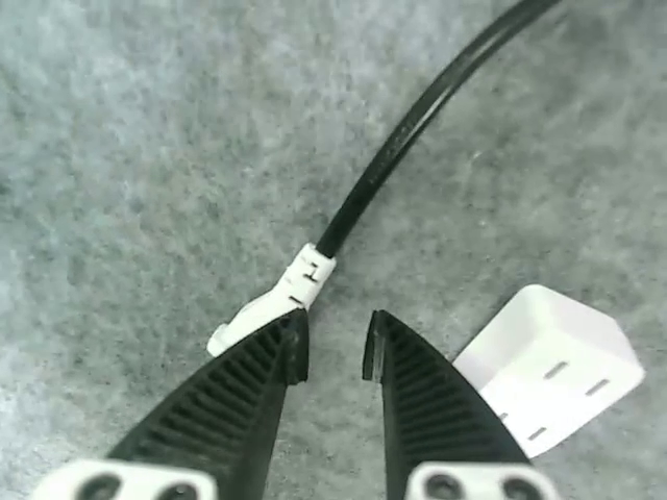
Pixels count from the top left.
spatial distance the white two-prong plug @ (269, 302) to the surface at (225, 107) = 54 millimetres
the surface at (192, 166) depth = 124 millimetres
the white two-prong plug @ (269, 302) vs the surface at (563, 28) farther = the white two-prong plug @ (269, 302)
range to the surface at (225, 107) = 118 millimetres
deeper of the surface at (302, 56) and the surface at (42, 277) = the surface at (42, 277)
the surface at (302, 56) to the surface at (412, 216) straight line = 49 millimetres
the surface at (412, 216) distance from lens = 127 millimetres
